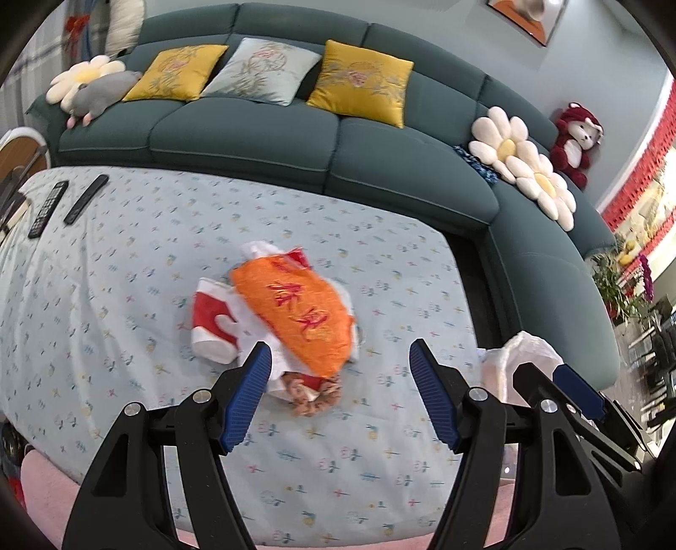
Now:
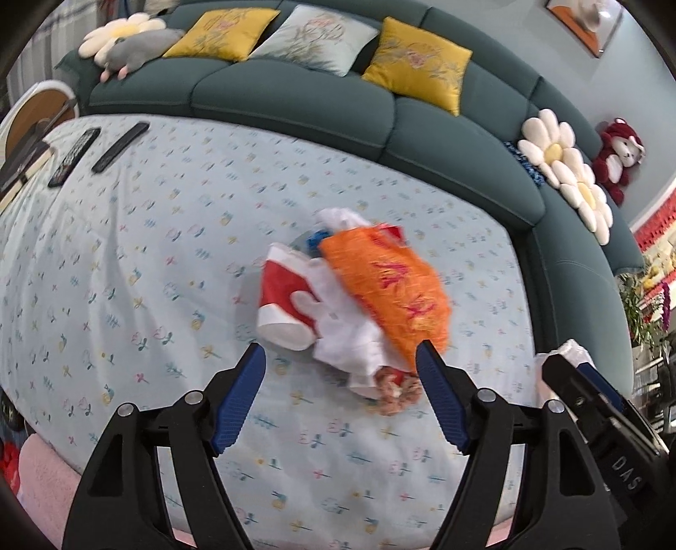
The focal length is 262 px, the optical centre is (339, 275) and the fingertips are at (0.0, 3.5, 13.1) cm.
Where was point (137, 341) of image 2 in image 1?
[108, 364]
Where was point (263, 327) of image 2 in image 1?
[195, 346]
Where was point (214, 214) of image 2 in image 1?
[162, 257]
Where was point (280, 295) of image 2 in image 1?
[207, 319]
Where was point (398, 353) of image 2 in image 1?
[298, 360]
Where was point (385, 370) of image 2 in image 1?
[291, 375]
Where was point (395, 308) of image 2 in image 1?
[289, 322]
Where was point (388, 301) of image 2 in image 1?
[282, 316]
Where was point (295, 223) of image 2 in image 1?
[226, 258]
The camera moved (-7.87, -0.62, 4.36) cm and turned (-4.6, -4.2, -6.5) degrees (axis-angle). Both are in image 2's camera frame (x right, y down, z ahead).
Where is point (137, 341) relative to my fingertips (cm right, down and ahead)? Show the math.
Same point in image 1: (108, 364)
Lens distortion: too large to triangulate
Depth by eye ≈ 20.1 cm
Right of the camera ≈ -20.5 cm
Down from the camera ≈ 6.8 cm
Offset = (right, down, depth) - fingertips = (-20.5, 6.8, 20.1) - (0.0, 3.5, 13.1) = (-20.5, 3.3, 7.0) cm
Between the fingers? no
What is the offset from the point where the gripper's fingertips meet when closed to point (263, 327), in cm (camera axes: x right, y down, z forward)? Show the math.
Same point in image 1: (195, 346)
Lens distortion: too large to triangulate
Depth by eye ≈ 21.8 cm
Right of the camera ≈ -6.6 cm
Down from the camera ≈ 4.5 cm
Offset = (right, down, depth) - fingertips = (-6.6, 4.5, 21.8) - (0.0, 3.5, 13.1) = (-6.6, 1.0, 8.7) cm
Between the fingers? no
